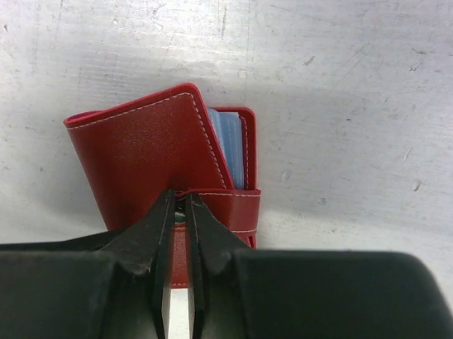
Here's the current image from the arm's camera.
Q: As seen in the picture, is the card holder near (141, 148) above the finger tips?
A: yes
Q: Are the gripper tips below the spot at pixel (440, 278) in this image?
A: no
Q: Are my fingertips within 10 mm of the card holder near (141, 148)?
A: no
